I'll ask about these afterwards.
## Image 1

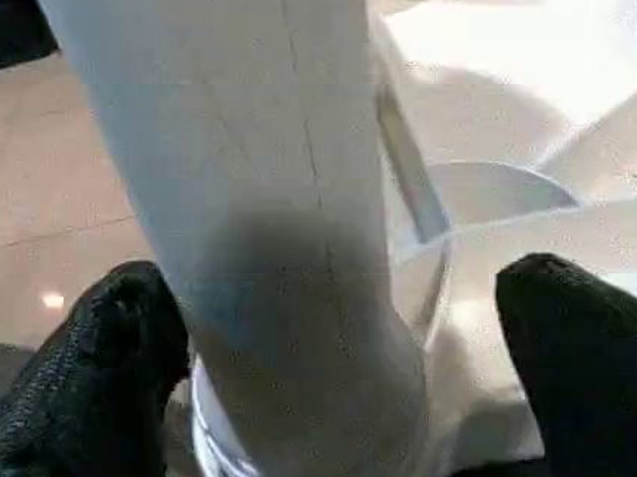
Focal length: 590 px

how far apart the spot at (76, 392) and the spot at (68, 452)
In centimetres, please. 0.7
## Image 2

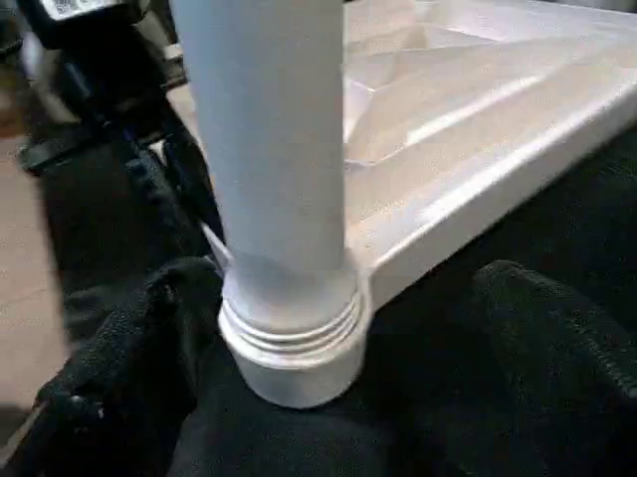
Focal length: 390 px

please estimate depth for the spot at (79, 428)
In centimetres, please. 4.8
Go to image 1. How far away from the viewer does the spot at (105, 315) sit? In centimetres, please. 7.6
